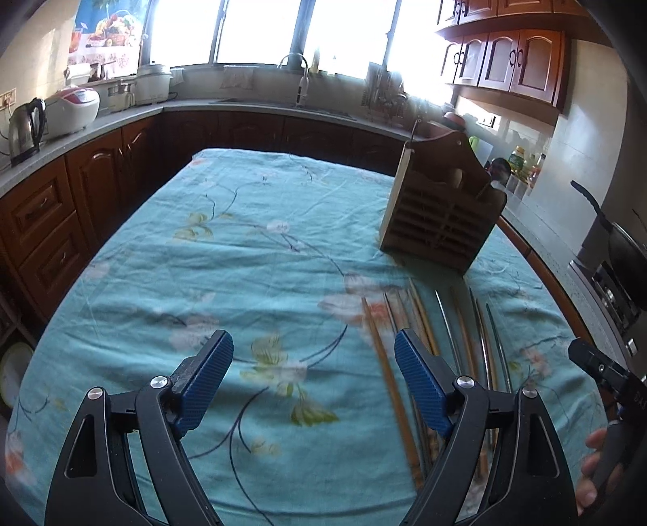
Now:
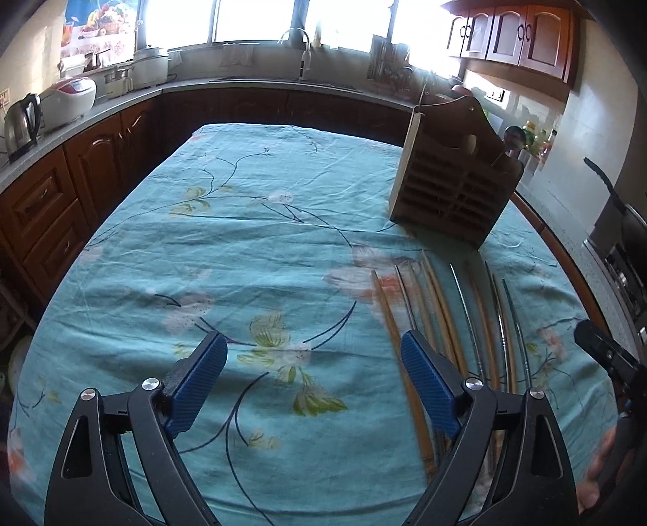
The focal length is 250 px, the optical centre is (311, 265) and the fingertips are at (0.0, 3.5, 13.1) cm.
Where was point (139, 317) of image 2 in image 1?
[146, 333]
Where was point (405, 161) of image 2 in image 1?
[395, 195]
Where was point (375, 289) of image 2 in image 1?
[365, 315]
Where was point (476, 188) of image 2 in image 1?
[461, 219]
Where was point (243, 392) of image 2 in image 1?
[246, 404]
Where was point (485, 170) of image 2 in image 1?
[470, 203]
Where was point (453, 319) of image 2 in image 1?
[436, 342]
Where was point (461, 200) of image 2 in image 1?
[447, 230]
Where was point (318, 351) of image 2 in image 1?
[313, 369]
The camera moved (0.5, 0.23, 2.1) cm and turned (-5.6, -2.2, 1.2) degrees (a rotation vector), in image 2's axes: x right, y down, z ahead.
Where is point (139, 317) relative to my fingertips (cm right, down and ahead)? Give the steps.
Same point in image 1: (146, 333)
Lens distortion: too large to triangulate
Estimated depth ≈ 15.7 cm
Right of the camera ≈ -13.3 cm
Down from the camera ≈ 4.0 cm
Offset = (right, down, depth) - fingertips = (-13.3, 4.0, 15.7) - (0.0, 3.5, 13.1) = (-13.3, 0.5, 2.6) cm
Between the fingers? no
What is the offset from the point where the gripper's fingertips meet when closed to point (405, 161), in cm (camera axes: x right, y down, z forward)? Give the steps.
Same point in image 1: (395, 195)
Lens distortion: too large to triangulate
Estimated depth ≈ 25.9 cm
Right of the camera ≈ 11.0 cm
Down from the camera ≈ -12.2 cm
Offset = (right, down, depth) - fingertips = (11.0, -12.2, 25.9) - (0.0, 3.5, 13.1) = (11.0, -15.7, 12.8) cm
Between the fingers? no
